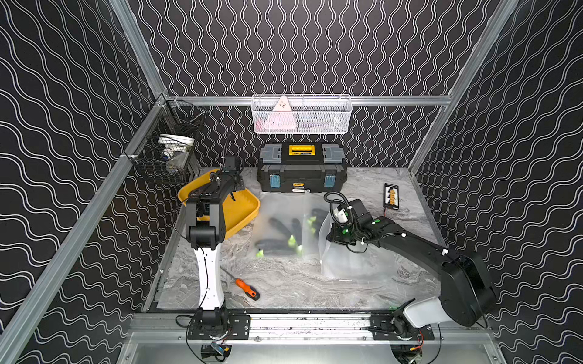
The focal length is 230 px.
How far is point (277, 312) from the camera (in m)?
0.80
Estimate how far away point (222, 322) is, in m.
0.68
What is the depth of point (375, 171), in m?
1.23
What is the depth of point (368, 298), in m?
0.83
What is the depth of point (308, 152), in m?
1.05
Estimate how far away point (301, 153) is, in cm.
105.8
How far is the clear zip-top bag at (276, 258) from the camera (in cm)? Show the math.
Edges: (251, 256), (301, 259)
Real size ~ 20.3 cm
Size in pixels = sqrt((301 - 251)**2 + (259 - 256)**2) = 50 px
Distance = focal length * real size / size in pixels = 230 * 20.3 / 50 = 93.4 cm
